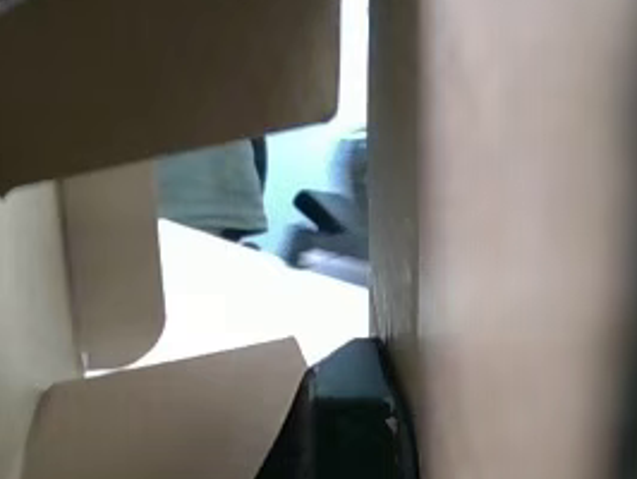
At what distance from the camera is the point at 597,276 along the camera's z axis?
1.82 inches

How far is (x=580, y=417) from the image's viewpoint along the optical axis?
0.05m

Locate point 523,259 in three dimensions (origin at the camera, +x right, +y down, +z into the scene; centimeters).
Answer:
(1.2, 0.1, 5.5)

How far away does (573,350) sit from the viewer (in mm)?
48

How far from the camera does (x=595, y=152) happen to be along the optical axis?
4.6cm

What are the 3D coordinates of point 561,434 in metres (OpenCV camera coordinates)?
(0.013, 0.010, 0.049)

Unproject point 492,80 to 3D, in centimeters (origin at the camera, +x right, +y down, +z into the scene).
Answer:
(1.1, -1.0, 6.0)

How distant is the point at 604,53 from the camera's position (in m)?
0.05

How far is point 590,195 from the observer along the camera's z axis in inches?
1.85

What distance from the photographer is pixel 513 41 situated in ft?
0.19

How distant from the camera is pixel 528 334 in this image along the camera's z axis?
5.4cm

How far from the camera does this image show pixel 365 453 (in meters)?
0.07
